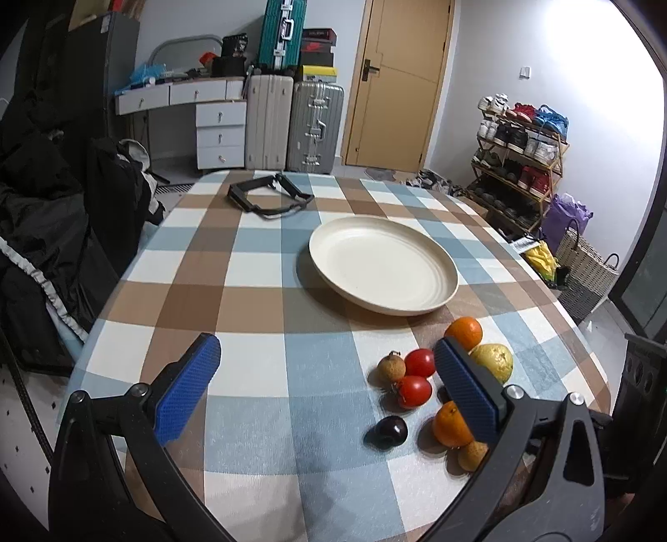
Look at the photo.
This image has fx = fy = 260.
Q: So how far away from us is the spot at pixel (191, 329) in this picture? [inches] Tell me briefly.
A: Looking through the camera, the spot at pixel (191, 329) is about 8.5 inches away.
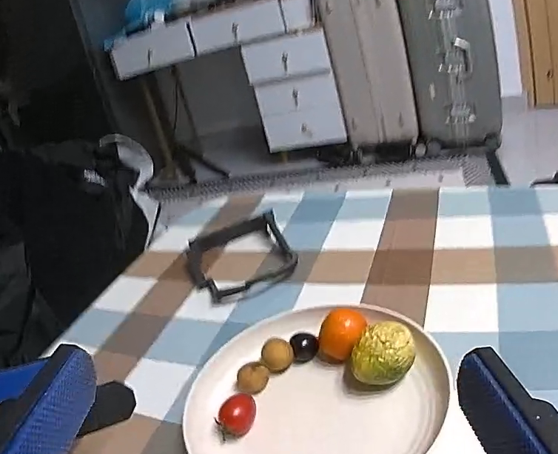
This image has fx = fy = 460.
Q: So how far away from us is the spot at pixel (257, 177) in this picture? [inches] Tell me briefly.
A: Looking through the camera, the spot at pixel (257, 177) is about 79.9 inches away.
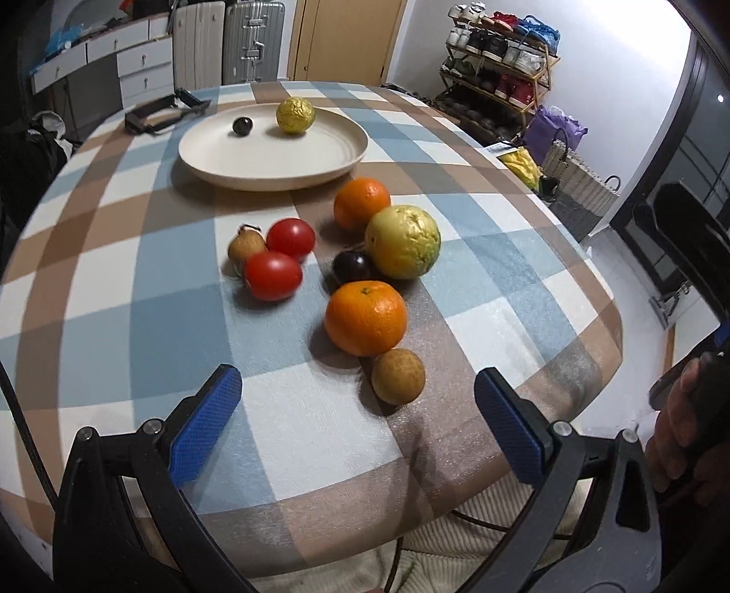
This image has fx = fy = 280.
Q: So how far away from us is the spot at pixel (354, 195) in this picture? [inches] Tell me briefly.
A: Looking through the camera, the spot at pixel (354, 195) is about 7.2 inches away.
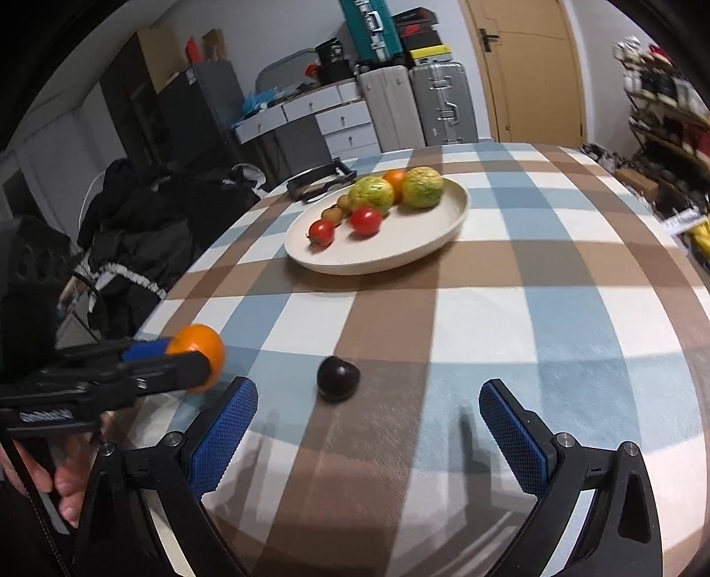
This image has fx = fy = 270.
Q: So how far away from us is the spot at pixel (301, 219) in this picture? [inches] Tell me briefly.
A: Looking through the camera, the spot at pixel (301, 219) is about 12.2 inches away.
